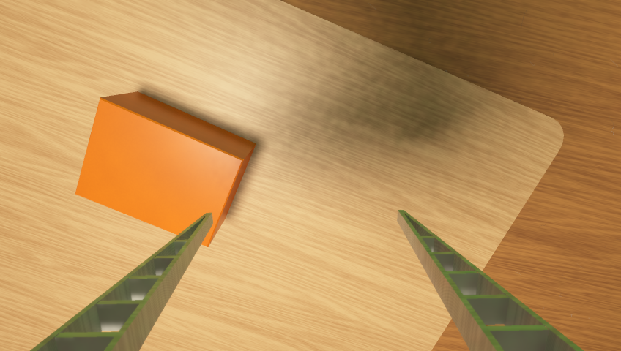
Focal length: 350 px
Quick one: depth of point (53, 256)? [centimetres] Approx. 27.9 centimetres
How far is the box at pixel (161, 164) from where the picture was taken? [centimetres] Approx. 20.7 centimetres
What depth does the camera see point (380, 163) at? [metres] Approx. 0.249 metres
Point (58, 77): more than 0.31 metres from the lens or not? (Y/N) N
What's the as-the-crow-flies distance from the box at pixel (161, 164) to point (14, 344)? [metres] Approx. 0.250 metres
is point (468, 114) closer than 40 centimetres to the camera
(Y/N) Y
